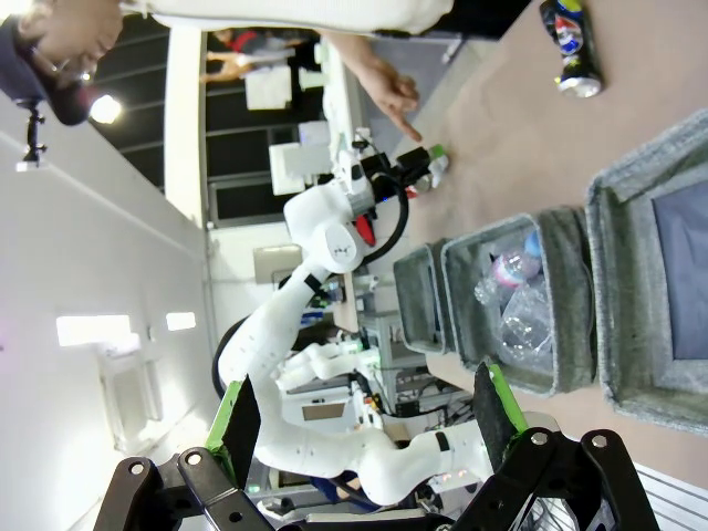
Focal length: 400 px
Depth ordering question: the surface at 101,493 in front of the surface at 229,158 relative to the camera? Reply YES or NO.
YES
closer to camera: the surface at 378,402 or the surface at 162,168?
the surface at 378,402
Find the distance between the surface at 101,493 and the surface at 502,308. Report lengths in feet.
about 8.7 ft
